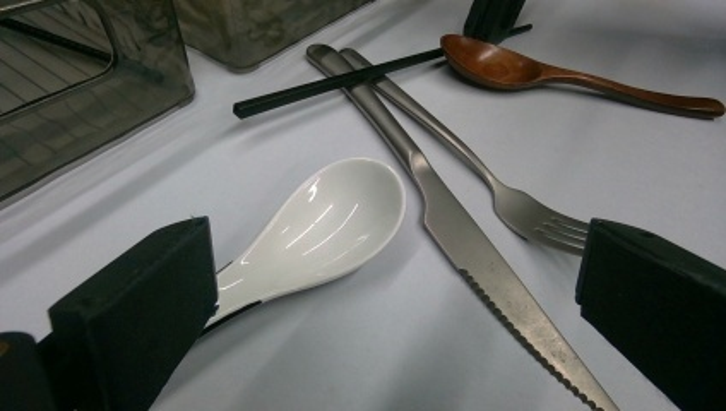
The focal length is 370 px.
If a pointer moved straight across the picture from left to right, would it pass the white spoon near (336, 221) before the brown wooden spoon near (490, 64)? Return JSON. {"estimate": "yes"}
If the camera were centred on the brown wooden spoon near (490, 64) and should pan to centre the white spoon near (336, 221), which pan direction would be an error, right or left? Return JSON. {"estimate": "right"}
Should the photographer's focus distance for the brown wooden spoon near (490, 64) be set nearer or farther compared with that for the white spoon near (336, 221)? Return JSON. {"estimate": "farther"}
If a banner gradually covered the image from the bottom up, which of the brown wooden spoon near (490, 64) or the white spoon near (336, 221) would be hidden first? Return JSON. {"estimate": "the white spoon"}
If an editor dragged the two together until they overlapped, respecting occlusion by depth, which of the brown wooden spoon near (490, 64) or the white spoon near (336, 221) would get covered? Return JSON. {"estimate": "the brown wooden spoon"}
